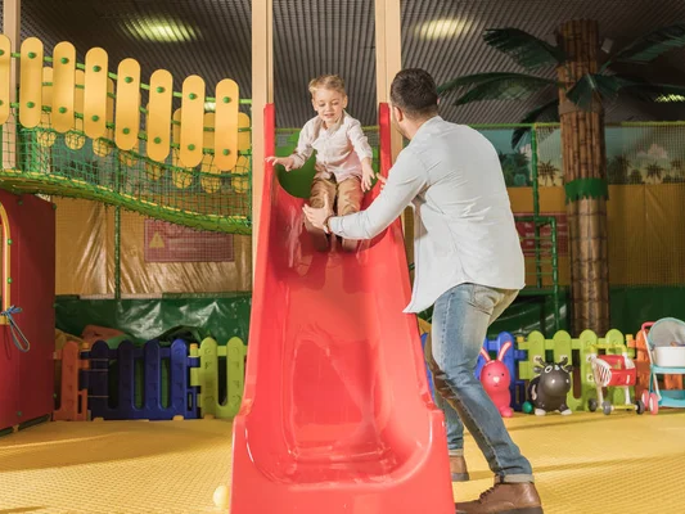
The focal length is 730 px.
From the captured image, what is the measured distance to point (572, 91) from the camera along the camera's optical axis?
24.9ft

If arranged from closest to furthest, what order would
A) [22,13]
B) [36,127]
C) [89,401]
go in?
[36,127] → [89,401] → [22,13]

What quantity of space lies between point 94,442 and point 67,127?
1961 millimetres

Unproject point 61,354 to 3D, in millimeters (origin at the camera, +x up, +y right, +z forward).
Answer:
(-774, -2246, 5779)

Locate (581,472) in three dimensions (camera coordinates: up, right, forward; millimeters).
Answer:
(-1024, 1137, 3456)

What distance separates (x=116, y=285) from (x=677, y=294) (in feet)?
21.5

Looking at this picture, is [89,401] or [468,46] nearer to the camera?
[89,401]

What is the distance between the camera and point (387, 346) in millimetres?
3005

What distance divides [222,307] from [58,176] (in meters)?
3.88

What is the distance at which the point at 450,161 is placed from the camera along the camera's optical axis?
248 centimetres

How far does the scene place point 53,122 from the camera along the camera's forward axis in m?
4.34

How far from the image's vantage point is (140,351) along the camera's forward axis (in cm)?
586

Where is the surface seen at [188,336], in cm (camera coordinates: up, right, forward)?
(-77, -151, 708)

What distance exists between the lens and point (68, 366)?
18.9ft

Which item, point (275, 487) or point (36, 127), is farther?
point (36, 127)

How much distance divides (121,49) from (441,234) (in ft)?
27.4

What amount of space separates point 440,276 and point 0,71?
3317 mm

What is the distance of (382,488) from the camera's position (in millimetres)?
2141

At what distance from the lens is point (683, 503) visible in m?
2.82

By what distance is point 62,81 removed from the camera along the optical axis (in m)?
4.36

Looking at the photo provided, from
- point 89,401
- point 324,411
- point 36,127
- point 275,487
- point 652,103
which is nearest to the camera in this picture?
point 275,487

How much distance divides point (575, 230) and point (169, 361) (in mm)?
4440

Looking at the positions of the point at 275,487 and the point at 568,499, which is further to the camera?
the point at 568,499
